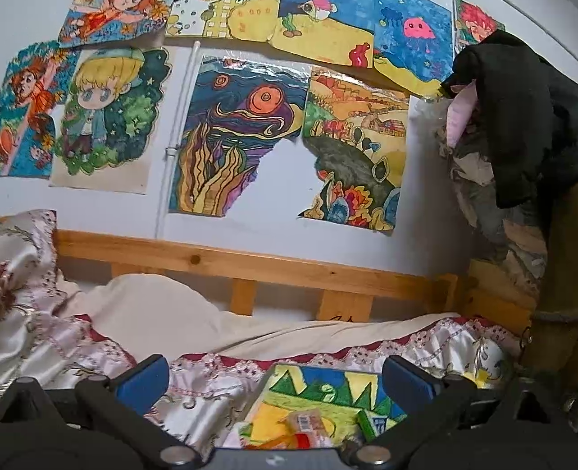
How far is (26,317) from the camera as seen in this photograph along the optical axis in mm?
385

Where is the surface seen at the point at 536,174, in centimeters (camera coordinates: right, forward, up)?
(37.9, 40.7, 10.6)

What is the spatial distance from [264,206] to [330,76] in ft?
1.163

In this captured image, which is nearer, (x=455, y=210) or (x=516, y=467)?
(x=516, y=467)

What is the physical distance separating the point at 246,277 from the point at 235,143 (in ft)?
0.956

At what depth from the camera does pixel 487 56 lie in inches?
19.14

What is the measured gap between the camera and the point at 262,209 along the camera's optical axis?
72.9cm

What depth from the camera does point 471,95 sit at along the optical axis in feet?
1.803

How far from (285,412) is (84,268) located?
1.633 feet

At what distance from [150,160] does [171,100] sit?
0.474ft

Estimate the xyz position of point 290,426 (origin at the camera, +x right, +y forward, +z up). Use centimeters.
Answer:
(0.4, 37.4, -24.0)

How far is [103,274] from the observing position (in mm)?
615

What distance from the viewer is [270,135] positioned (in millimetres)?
721

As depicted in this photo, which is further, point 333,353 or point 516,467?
point 333,353

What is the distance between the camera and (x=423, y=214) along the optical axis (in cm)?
79.0

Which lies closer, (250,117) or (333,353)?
(333,353)

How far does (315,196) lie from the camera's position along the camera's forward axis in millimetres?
747

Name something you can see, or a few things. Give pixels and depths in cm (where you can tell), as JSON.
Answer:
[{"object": "wall drawings", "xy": [236, 131], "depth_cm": 70.7}, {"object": "orange wrapper", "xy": [278, 442]}, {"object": "wooden bed rail", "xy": [273, 265], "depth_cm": 67.5}, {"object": "shiny flowered bedspread", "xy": [3, 324], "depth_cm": 34.6}]
